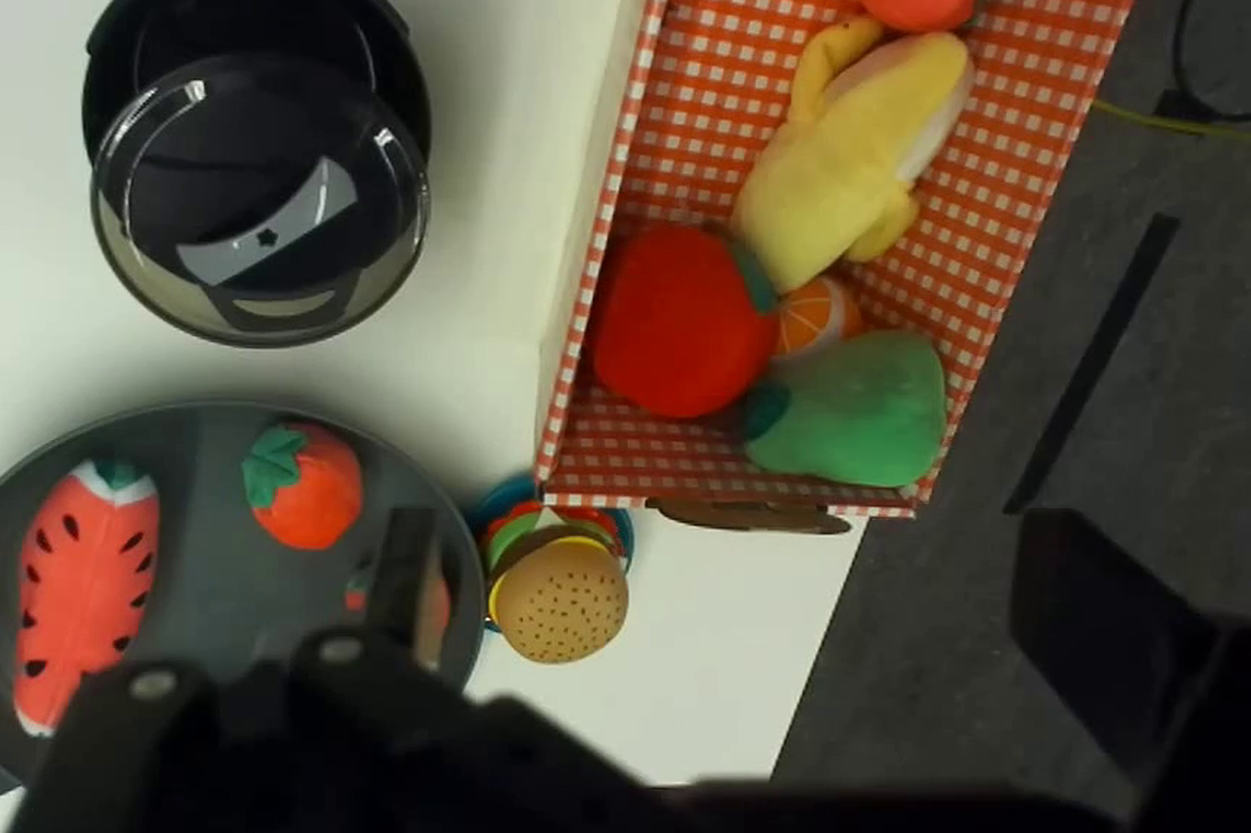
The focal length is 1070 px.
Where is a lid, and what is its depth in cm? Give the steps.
Location: (261, 168)
Endpoints: (92, 200), (428, 200)
Size in pixels = 428 - 92 = 336 px
True size: about 11.0 cm
Depth = focal length * true size / size in pixels = 1070 * 11.0 / 336 = 35.0 cm
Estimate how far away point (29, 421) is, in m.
0.470
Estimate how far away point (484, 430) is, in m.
0.524
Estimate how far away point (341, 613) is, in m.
0.550
